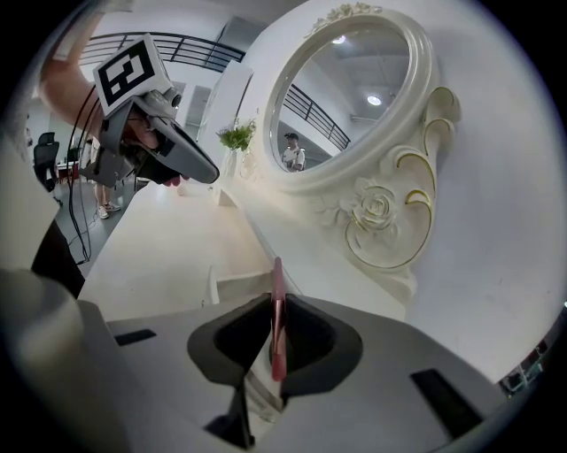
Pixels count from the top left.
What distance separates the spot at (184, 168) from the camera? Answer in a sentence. From the viewpoint of this photo, the spot at (184, 168) is 12.8 cm away.
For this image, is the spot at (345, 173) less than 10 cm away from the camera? No
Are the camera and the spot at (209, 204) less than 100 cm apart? Yes
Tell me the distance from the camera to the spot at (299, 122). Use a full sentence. The distance from the camera to the spot at (299, 122) comes out to 323.2 cm.
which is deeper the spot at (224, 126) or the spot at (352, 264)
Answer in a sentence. For the spot at (224, 126) versus the spot at (352, 264), the deeper object is the spot at (224, 126).
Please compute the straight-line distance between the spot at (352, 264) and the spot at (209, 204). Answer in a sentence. The estimated distance from the spot at (209, 204) to the spot at (352, 264) is 47.8 cm.
